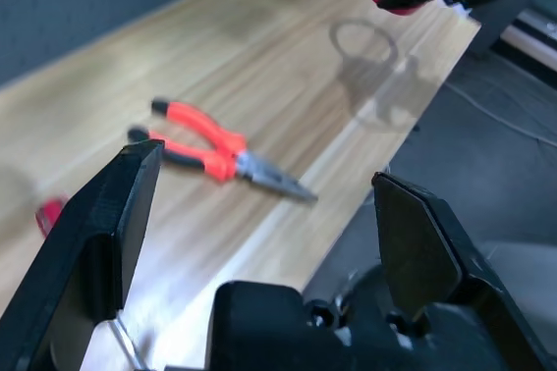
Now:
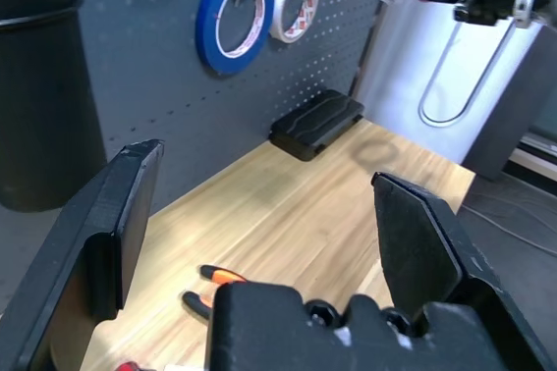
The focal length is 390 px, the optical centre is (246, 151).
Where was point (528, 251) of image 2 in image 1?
[498, 130]
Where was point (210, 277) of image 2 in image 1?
[164, 113]
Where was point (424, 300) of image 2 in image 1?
on the gripper
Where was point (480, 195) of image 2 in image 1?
[462, 74]
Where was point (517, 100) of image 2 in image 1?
out of view
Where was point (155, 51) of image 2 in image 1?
out of view
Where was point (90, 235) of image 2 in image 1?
on the gripper
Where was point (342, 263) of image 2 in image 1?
[322, 108]
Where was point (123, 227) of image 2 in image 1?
on the gripper
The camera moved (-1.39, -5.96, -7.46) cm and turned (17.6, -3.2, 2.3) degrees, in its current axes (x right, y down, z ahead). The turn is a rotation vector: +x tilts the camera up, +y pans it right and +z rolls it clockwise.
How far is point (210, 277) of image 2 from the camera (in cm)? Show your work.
Match in image 1: (164, 113)
Lens distortion: small
Corrected for the turn = (164, 113) rotated by (-17.6, 3.2, -2.3) degrees = (186, 237)
Parallax in y = 237 - 277 = -40 px
Pixels from centre = 237 - 151 = 86 px
Depth = (focal length * move down - pixels from centre * move ahead) / parallax = (390 * (-5.96) - 86 * (-7.46)) / (-40) = (-2324.4 - (-641.56)) / (-40) = -1682.84 / (-40) = 42.1 cm
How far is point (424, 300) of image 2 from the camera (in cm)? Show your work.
Match in image 1: it moves with the camera, so can't triangulate
Depth ~ 9.2 cm
